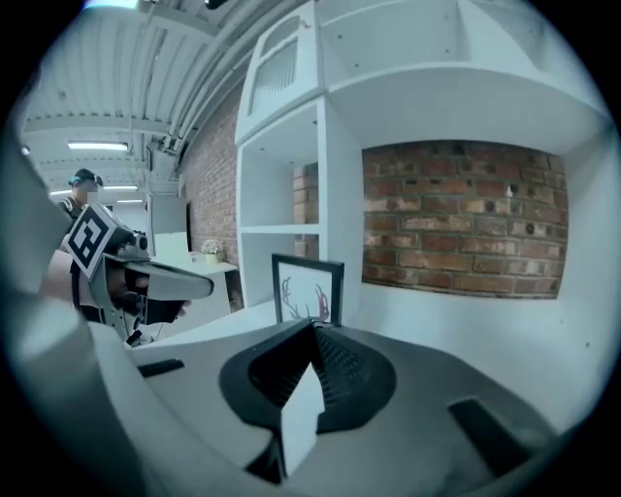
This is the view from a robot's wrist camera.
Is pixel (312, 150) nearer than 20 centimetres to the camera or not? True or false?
false
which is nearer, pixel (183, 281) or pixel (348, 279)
pixel (183, 281)
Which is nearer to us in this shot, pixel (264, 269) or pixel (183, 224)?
pixel (264, 269)
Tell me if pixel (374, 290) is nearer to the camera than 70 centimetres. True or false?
true
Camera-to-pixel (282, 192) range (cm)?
51.0
